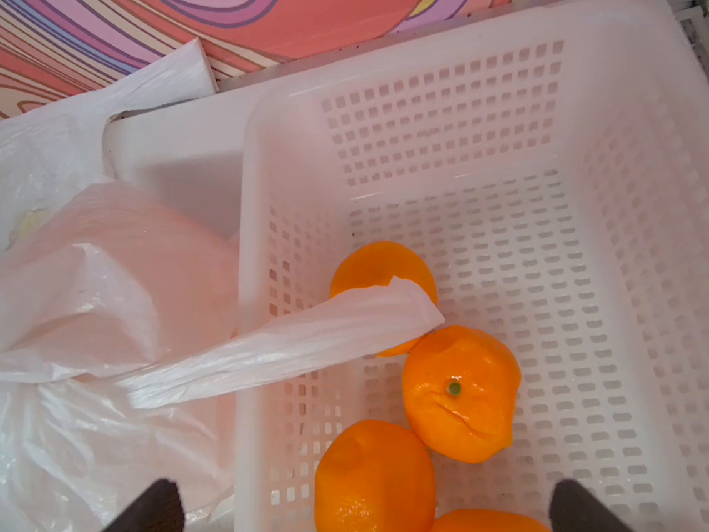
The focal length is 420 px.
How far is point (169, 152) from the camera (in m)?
0.450
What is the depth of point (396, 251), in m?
0.289
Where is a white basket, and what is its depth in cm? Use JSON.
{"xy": [527, 144], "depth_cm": 33.3}
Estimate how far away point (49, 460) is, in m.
0.185
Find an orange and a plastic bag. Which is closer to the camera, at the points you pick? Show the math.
Orange: pixel (373, 490), depth ≈ 22.3 cm
Plastic bag: pixel (60, 419), depth ≈ 18.7 cm
Depths: 18.7 < 22.3
Closer: plastic bag
